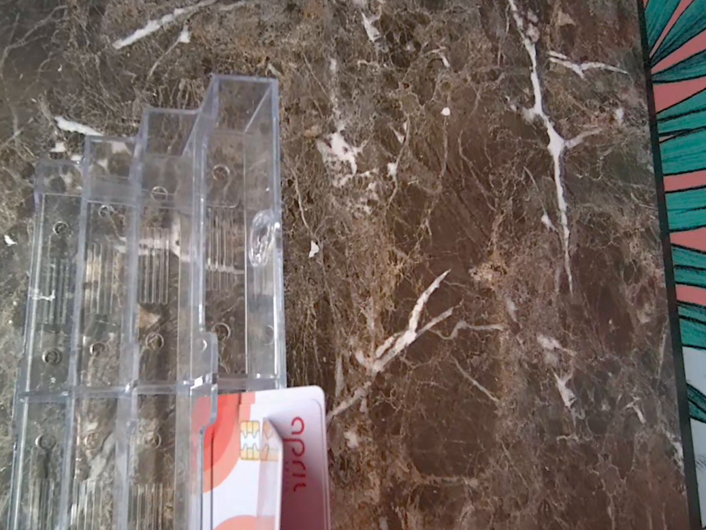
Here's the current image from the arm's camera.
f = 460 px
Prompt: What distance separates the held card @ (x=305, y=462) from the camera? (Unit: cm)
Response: 12.4 cm.

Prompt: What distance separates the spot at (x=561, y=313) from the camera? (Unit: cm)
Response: 31.9 cm.

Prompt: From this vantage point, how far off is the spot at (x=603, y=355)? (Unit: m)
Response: 0.323 m.

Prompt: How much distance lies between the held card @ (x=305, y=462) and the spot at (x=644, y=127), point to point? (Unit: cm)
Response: 38.4 cm.

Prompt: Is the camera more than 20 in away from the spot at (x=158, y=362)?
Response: No.

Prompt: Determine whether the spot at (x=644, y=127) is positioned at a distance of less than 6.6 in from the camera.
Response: No.

